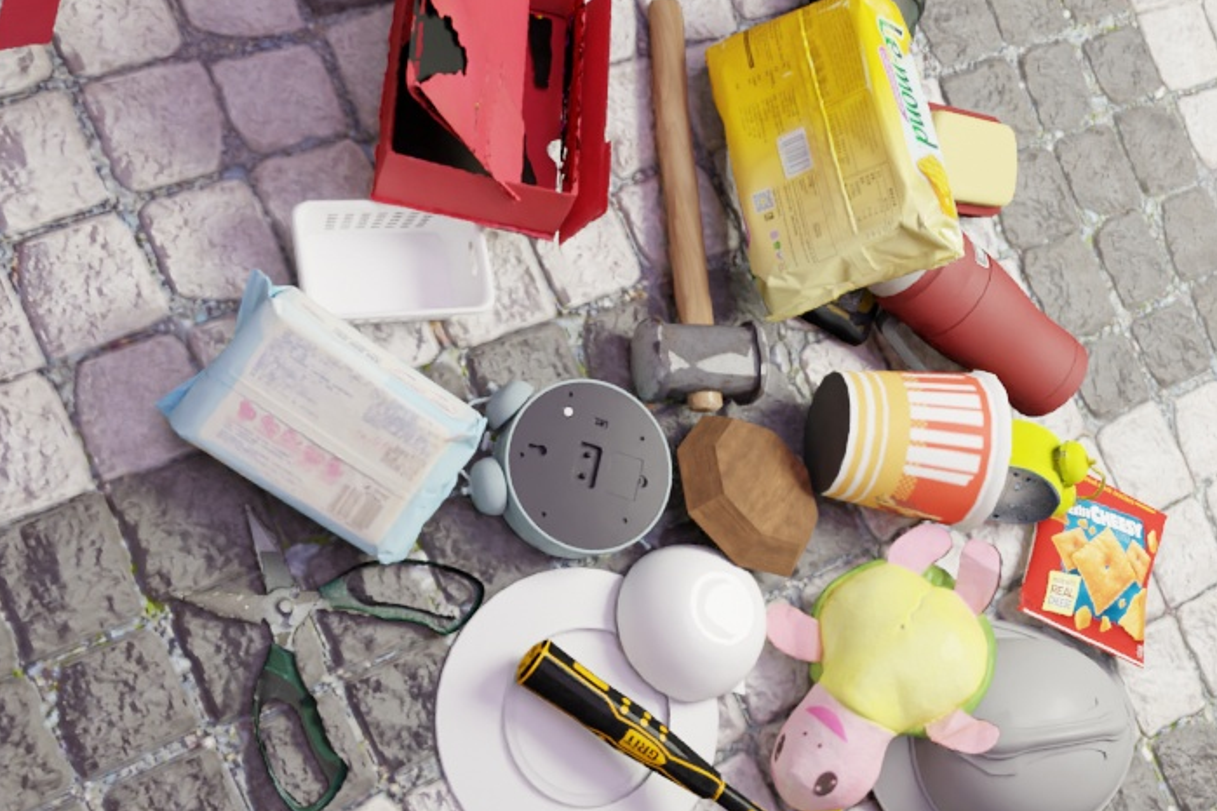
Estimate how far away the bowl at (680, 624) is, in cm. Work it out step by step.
Edges: (689, 545), (689, 703)
Real span parallel to the image plane ≈ 11.1 cm
Apparent span = 703 - 545 = 158 px
Focal length ≈ 1600 px
Depth = focal length * real span / apparent span = 1600 * 11.1 / 158 = 112.4 cm
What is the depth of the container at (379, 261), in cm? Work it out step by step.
Edges: (293, 258), (489, 258)
Real span parallel to the image plane ≈ 13.2 cm
Apparent span = 489 - 293 = 196 px
Depth = focal length * real span / apparent span = 1600 * 13.2 / 196 = 107.8 cm
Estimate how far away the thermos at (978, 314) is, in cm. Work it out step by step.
Edges: (911, 273), (1061, 407)
Real span parallel to the image plane ≈ 15.8 cm
Apparent span = sqrt((1061 - 911)^2 + (407 - 273)^2) = 201 px
Depth = focal length * real span / apparent span = 1600 * 15.8 / 201 = 125.8 cm
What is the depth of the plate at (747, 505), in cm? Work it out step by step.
Edges: (747, 421), (747, 570)
Real span parallel to the image plane ≈ 10.9 cm
Apparent span = 570 - 421 = 149 px
Depth = focal length * real span / apparent span = 1600 * 10.9 / 149 = 117.0 cm
